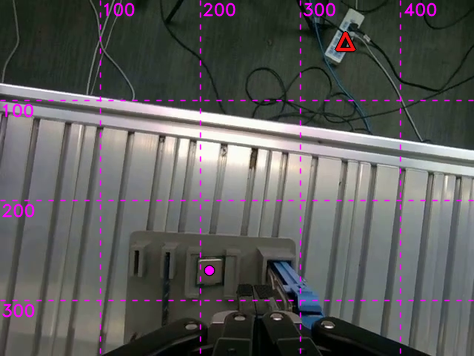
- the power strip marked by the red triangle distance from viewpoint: 123 cm.
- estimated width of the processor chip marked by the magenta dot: 3 cm.
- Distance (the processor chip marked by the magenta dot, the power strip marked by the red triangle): 122 cm.
